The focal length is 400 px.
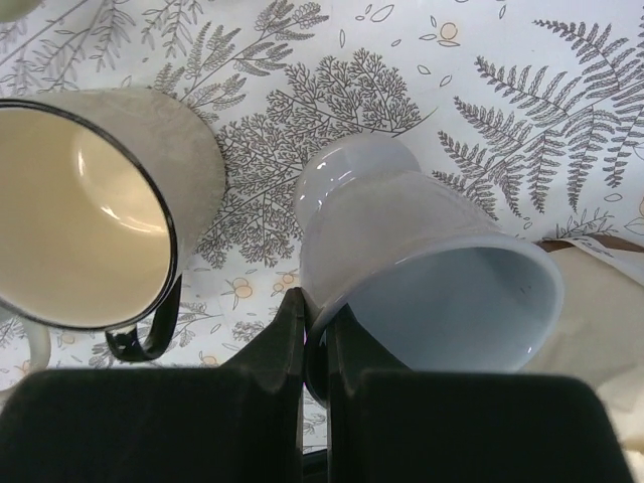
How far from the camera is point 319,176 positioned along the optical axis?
0.204 metres

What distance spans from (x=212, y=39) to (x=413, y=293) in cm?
15.0

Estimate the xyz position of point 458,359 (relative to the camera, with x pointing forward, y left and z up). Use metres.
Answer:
(0.151, -0.052, -0.044)

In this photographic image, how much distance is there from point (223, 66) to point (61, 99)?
8.7 cm

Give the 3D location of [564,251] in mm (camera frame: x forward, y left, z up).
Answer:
(208, -128, -3)

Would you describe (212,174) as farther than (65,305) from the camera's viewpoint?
Yes

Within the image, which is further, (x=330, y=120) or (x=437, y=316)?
(x=330, y=120)

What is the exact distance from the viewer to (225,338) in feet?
0.878

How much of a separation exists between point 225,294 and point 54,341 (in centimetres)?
13.3

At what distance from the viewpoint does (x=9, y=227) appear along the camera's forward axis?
16.2cm

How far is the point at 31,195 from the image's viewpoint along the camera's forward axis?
0.176 m

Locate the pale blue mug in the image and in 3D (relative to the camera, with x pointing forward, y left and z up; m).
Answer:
(403,231), at (0.115, -0.023, 0.004)

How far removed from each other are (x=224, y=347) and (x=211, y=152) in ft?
0.461

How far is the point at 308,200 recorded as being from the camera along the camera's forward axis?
0.211 m

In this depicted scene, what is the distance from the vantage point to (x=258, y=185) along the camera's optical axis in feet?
0.718

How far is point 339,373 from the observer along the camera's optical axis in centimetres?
7.1

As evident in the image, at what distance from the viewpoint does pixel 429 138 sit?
20.5 cm

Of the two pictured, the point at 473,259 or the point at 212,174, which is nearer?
the point at 473,259
